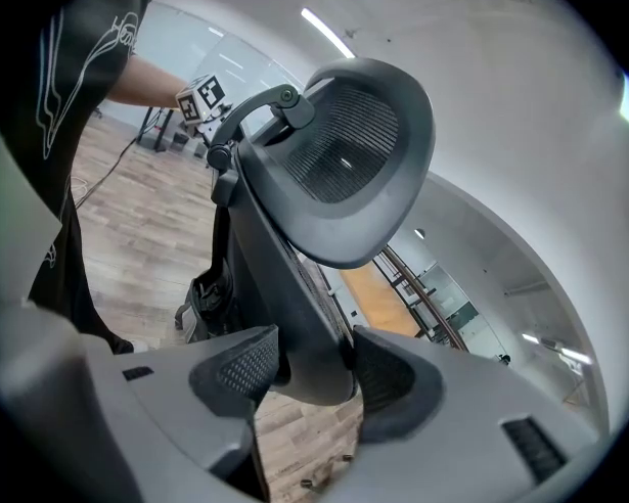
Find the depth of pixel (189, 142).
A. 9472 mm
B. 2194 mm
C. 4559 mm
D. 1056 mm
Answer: B.
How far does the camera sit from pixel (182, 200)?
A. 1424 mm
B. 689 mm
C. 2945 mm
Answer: A.
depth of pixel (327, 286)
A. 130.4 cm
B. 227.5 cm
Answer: B.
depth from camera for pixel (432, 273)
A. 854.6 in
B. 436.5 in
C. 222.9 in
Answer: C.
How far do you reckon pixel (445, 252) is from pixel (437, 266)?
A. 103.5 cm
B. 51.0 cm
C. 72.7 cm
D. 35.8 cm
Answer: A.
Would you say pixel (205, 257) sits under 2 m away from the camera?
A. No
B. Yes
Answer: B.
